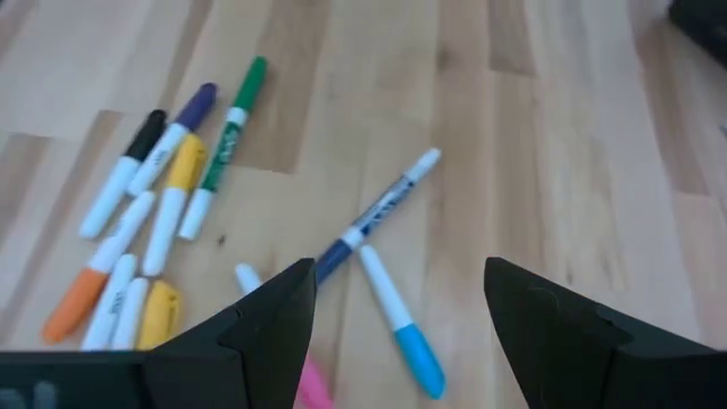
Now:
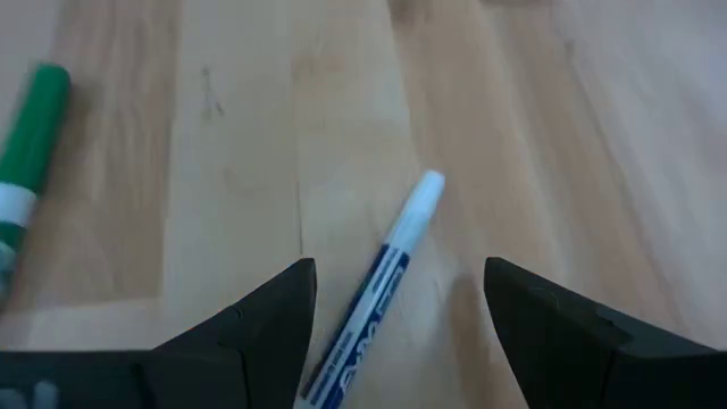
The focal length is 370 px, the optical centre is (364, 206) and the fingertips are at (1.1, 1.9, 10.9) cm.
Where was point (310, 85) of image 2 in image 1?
[381, 92]
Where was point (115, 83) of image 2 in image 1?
[285, 73]
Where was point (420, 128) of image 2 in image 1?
[435, 127]
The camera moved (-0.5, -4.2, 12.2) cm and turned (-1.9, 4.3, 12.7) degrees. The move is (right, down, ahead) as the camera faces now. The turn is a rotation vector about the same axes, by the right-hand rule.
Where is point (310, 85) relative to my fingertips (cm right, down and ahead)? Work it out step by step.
In image 1: (381, 92)
Lens distortion: small, but the parallax is too slight for a reliable depth
Estimated depth: about 14.3 cm
Right of the camera = (x - centre x) * depth / focal length = (310 - 364) * 14.3 / 370 = -2.1 cm
Down from the camera = (y - centre y) * depth / focal length = (85 - 206) * 14.3 / 370 = -4.7 cm
Offset = (right, down, depth) - fingertips = (-2.1, -4.7, 14.3) - (1.1, 1.9, 10.9) = (-3.2, -6.6, 3.4) cm
Between the fingers? no
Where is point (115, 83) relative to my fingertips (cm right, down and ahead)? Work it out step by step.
In image 1: (285, 73)
Lens distortion: small
Without the rotation = (285, 73) rotated by (1.9, -4.3, -12.7) degrees = (225, 81)
Parallax in x = 225 - 115 = 110 px
Pixels from centre = 225 - 364 = -139 px
Depth = (focal length * move right - pixels from centre * move ahead) / parallax = (370 * (-0.5) - (-139) * 12.2) / 110 = (-185 - (-1695.8)) / 110 = 1510.8 / 110 = 13.7 cm
Right of the camera = (x - centre x) * depth / focal length = (115 - 364) * 13.7 / 370 = -9.2 cm
Down from the camera = (y - centre y) * depth / focal length = (83 - 206) * 13.7 / 370 = -4.6 cm
Offset = (right, down, depth) - fingertips = (-9.2, -4.6, 13.7) - (1.1, 1.9, 10.9) = (-10.3, -6.5, 2.8) cm
Between the fingers? no
